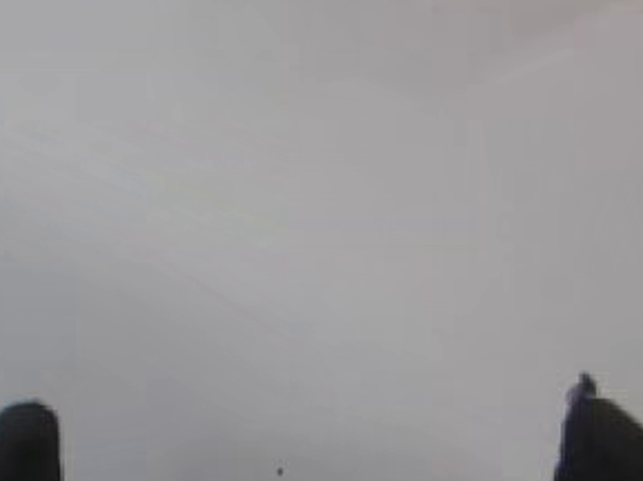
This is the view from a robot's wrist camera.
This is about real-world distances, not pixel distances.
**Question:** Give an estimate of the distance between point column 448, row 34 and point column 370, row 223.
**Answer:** 0.059m

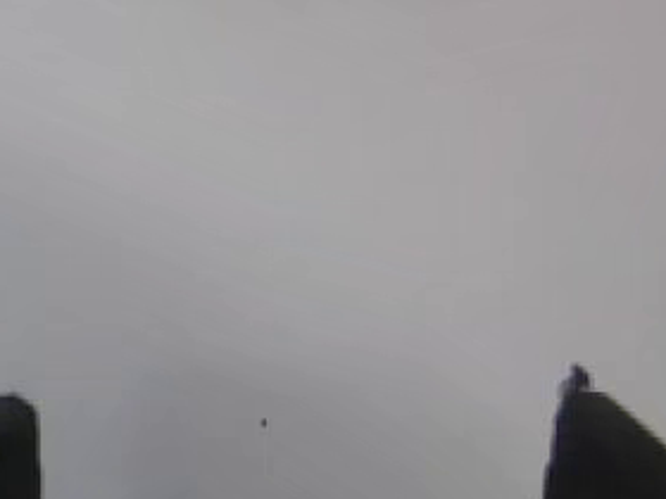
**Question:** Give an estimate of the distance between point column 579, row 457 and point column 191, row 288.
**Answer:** 0.187m

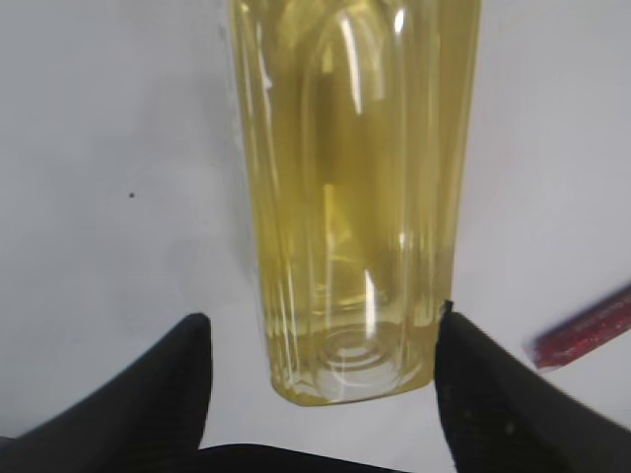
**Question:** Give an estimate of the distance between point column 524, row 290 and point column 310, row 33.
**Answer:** 0.148m

